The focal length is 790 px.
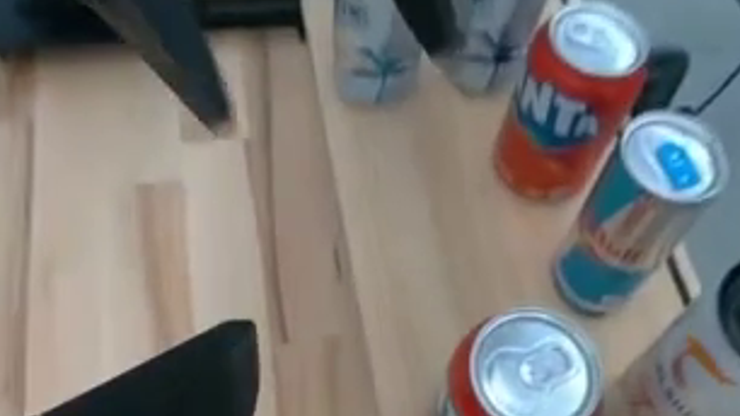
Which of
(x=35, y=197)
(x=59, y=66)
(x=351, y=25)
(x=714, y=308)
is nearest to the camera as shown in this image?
(x=714, y=308)

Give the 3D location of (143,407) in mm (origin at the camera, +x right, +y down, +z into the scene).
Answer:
(-22, 20, 80)

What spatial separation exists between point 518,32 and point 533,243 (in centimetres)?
13.2

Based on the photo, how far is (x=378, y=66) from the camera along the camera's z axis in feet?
1.59

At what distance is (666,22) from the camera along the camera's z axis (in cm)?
188.3

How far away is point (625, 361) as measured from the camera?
0.44 meters

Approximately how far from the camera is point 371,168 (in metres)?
0.50

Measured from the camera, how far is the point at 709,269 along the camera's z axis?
151.5 centimetres

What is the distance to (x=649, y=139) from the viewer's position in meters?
0.36

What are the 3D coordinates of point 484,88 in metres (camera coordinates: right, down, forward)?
(0.080, -0.082, 0.533)

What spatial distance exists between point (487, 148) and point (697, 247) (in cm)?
119.0

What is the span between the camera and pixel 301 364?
1.573 feet

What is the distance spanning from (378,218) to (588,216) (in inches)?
5.40

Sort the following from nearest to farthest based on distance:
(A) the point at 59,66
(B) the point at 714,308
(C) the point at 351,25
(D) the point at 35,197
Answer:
1. (B) the point at 714,308
2. (C) the point at 351,25
3. (D) the point at 35,197
4. (A) the point at 59,66

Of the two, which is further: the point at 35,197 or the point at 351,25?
the point at 35,197

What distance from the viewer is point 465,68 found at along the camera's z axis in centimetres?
52.3

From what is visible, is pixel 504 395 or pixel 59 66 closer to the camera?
pixel 504 395

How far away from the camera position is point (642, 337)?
0.45 meters

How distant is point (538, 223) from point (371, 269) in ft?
0.36

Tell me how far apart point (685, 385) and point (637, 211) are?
3.37 inches

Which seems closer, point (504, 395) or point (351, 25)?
point (504, 395)

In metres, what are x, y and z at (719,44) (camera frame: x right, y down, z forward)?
(0.870, -0.406, 1.858)

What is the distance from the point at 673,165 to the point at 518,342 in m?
0.12
